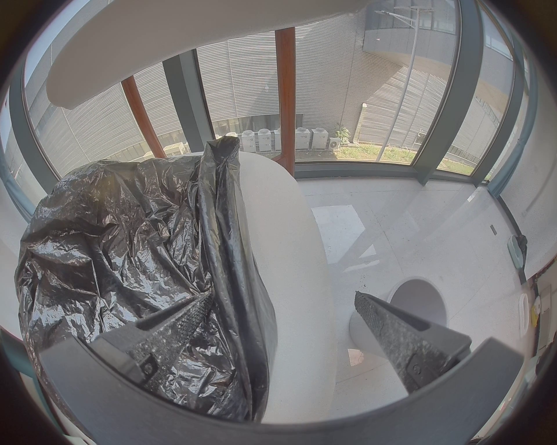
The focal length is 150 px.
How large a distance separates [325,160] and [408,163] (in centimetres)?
70.9

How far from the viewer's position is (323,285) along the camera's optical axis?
12.0 cm

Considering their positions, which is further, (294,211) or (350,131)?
(350,131)

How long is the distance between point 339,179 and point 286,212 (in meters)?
0.81

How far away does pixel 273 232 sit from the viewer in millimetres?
137

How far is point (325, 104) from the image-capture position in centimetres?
56.5

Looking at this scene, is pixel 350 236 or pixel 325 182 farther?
pixel 325 182

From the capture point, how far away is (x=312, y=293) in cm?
11.1

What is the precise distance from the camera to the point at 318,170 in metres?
0.80

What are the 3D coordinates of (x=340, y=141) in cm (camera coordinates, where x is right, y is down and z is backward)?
(34.0, -44.2, -71.6)

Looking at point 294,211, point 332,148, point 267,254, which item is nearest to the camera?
point 267,254

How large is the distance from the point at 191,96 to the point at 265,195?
53.5 centimetres

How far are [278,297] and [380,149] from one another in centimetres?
104.5

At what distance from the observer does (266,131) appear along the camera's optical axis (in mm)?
642

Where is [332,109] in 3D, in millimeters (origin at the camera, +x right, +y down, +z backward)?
(257, -541, -584)

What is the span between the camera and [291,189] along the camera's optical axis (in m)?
0.18

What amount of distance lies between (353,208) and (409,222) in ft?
1.18

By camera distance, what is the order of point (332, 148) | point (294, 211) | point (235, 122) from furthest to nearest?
point (332, 148), point (235, 122), point (294, 211)

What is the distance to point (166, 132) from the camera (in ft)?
1.75

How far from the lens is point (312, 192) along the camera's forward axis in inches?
30.30

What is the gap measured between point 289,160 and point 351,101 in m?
0.63

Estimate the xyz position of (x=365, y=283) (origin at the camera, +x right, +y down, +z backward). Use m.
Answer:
(0.337, 0.232, -0.506)

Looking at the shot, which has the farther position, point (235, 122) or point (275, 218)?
point (235, 122)
